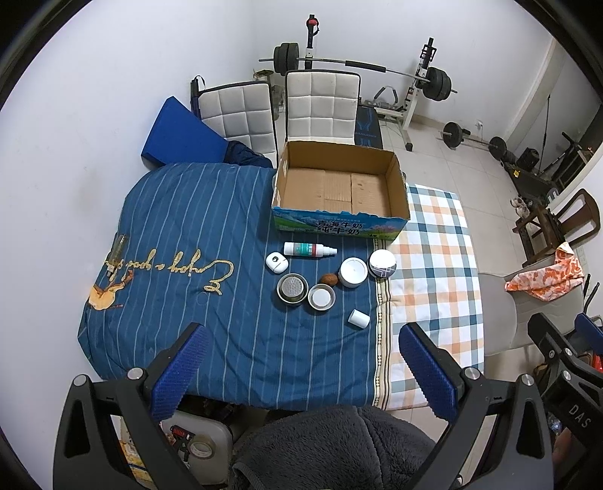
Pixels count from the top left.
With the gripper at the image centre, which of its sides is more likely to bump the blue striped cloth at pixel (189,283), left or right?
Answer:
left
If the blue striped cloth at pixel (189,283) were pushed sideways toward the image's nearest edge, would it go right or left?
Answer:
left
